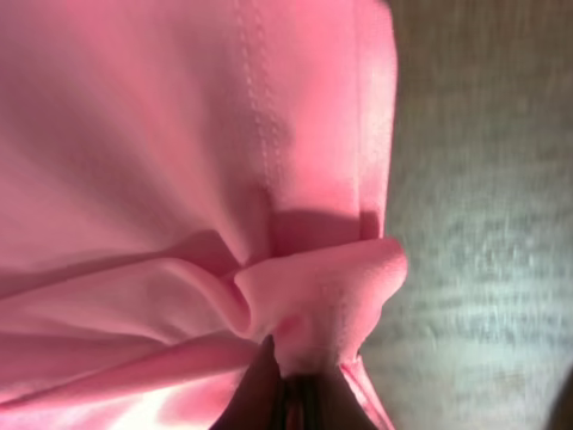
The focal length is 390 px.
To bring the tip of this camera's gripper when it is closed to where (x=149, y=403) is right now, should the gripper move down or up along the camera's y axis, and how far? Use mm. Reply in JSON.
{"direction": "down", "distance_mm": 18}

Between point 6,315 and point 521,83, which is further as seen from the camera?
point 6,315

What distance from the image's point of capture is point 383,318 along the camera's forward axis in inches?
3.74

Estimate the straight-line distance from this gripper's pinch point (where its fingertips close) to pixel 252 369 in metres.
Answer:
0.023

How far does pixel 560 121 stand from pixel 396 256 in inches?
1.63

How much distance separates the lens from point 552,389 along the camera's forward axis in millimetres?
102

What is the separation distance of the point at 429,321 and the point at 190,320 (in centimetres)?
5.9

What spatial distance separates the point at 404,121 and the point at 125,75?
5.4 centimetres

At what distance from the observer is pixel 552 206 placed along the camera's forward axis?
3.21 inches

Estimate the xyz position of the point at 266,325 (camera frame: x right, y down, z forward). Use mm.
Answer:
(-4, 25, 89)

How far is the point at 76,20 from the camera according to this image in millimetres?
70

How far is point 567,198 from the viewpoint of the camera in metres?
0.081

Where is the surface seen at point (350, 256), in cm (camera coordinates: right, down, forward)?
(1.4, 0.9, 8.3)

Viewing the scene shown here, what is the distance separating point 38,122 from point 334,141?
60mm

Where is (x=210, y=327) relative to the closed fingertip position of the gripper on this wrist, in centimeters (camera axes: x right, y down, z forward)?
(-2.0, -0.7, 0.1)

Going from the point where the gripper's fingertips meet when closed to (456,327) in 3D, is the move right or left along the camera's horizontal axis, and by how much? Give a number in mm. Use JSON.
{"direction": "right", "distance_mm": 41}

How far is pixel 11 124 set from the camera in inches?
3.09

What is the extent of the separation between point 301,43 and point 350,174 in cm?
2.7

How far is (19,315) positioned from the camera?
99 millimetres

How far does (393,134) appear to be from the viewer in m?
0.077

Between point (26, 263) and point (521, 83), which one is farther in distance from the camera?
point (26, 263)

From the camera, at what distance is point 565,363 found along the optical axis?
0.098m

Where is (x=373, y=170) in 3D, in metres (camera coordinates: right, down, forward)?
(0.018, -0.009, 0.079)

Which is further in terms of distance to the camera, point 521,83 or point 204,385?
point 204,385

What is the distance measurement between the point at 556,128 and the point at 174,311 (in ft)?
0.303
